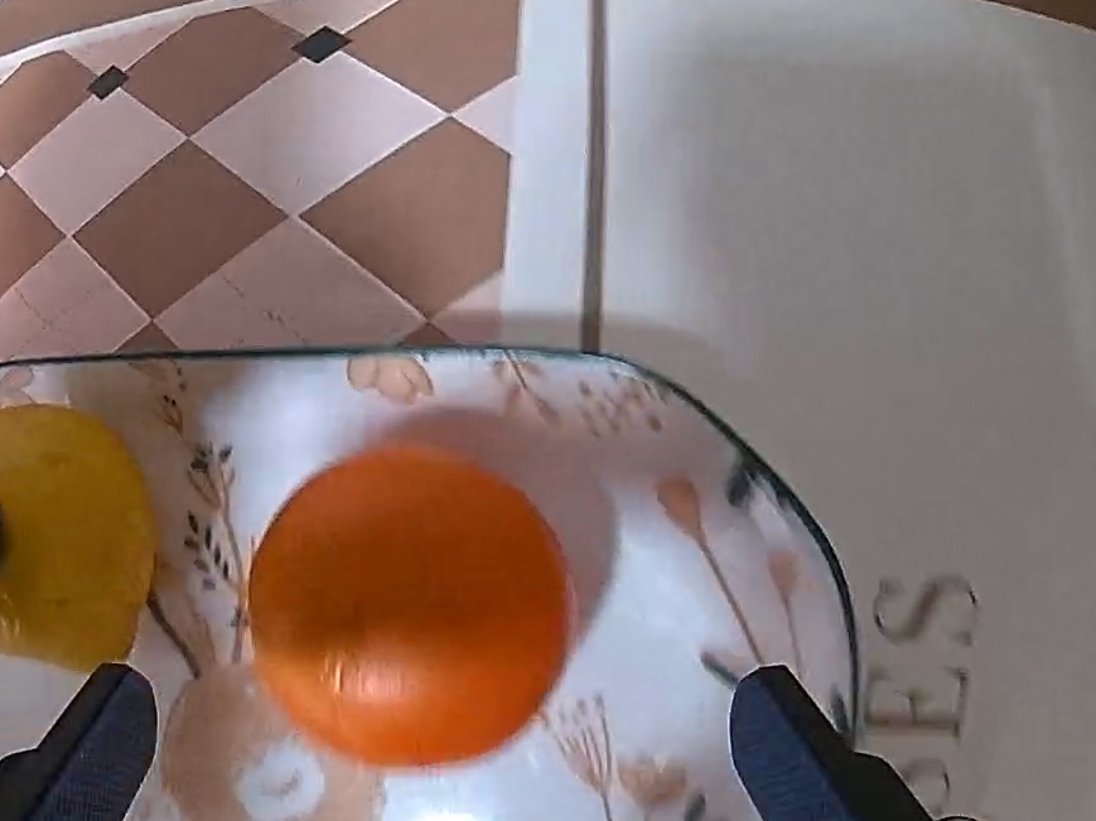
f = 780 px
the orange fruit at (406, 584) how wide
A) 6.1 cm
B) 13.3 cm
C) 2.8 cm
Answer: A)
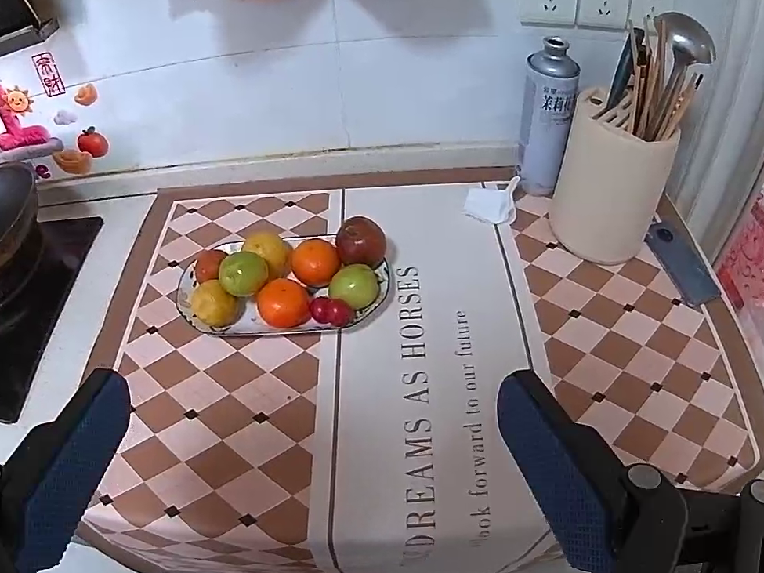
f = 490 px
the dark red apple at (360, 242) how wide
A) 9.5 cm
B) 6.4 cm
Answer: B)
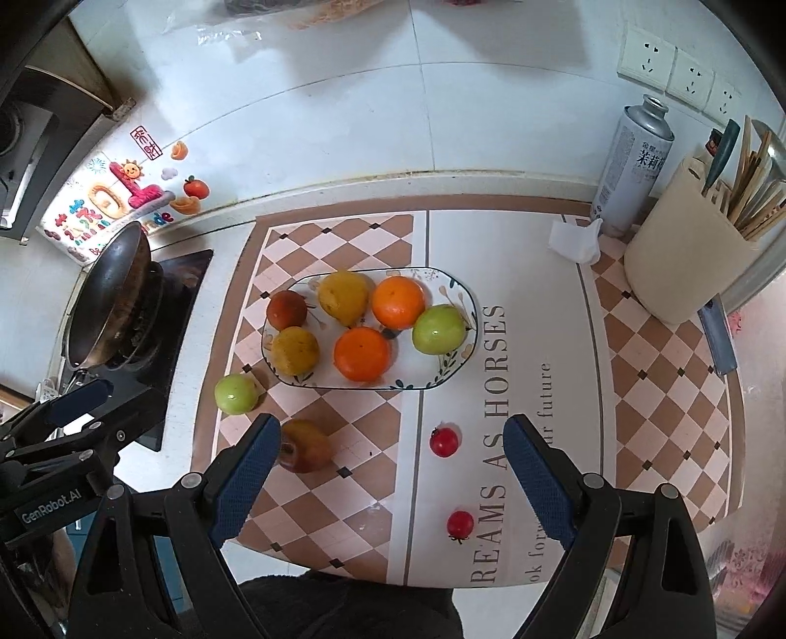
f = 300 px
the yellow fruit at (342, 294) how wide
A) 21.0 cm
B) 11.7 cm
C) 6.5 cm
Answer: C)
